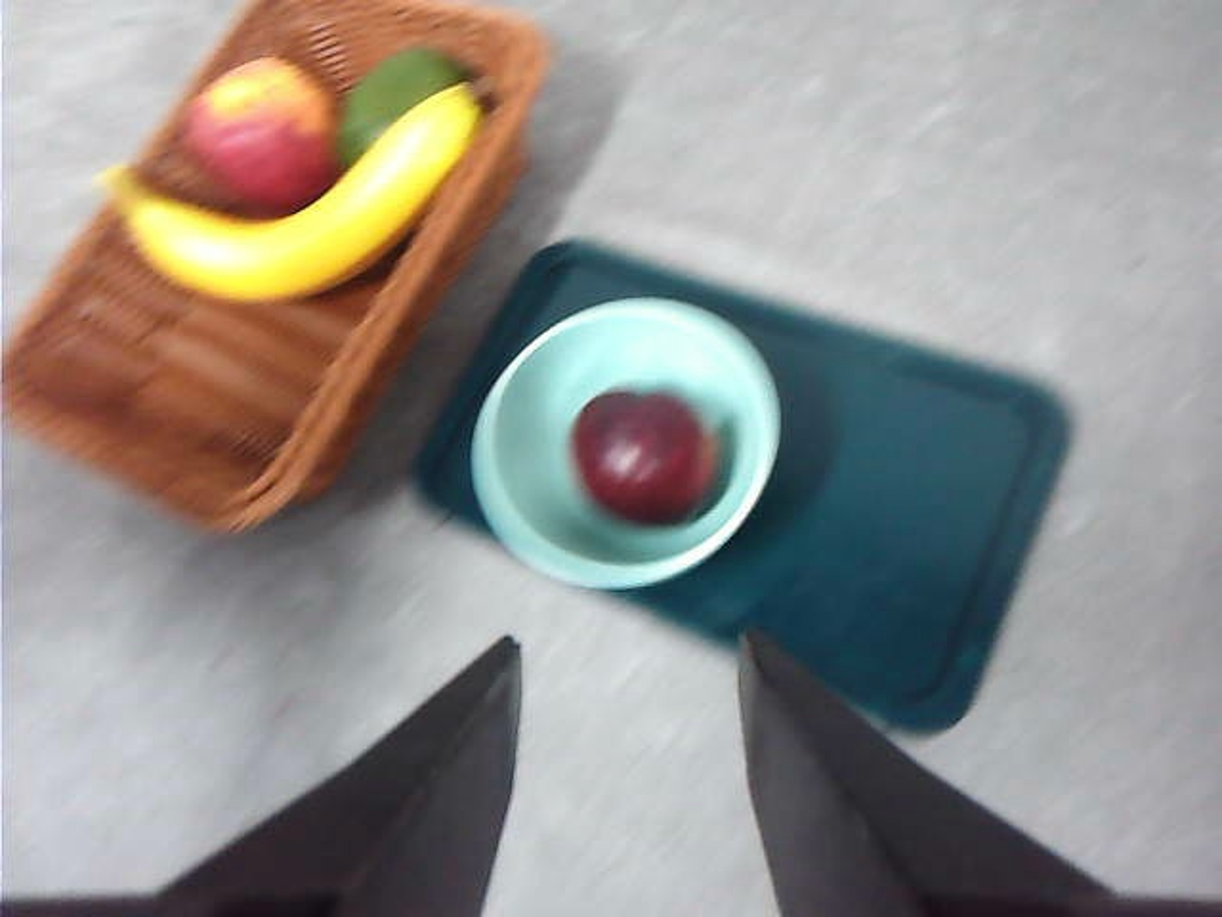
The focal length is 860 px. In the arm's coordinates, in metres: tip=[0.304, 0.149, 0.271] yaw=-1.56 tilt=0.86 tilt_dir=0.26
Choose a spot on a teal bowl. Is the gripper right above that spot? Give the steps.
Teal bowl: at (527, 447)
Where the gripper would land: (790, 798)
Error right in the picture ≈ -0.098 m
Error up in the picture ≈ 0.138 m
Picture right, in the arm's axes = (cos(yaw), sin(yaw)) = (cos(-1.56), sin(-1.56)) = (0.011, -1.000)
Picture up, in the arm's axes = (-sin(yaw), cos(yaw)) = (1.000, 0.011)
Move = error right × picture right + error up × picture up = -0.098 × (0.011, -1.000) + 0.138 × (1.000, 0.011) = (0.137, 0.100) m
New position = tip + move = (0.304, 0.149) + (0.137, 0.100) = (0.441, 0.249) m
Length of the move = √(0.137² + 0.100²) = 0.170 m
Lined up (within 0.02 m)? 0.170 ≥ 0.02, so no
